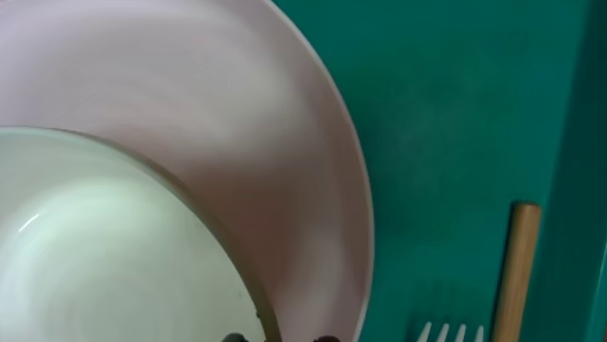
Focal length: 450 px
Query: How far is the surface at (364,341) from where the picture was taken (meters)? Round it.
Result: 0.15 meters
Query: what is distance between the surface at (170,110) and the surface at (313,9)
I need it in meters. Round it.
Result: 0.06 meters
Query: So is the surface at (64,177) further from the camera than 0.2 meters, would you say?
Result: No
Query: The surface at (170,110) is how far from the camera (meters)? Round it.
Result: 0.15 meters
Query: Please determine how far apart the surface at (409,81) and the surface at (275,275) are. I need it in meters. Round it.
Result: 0.08 meters
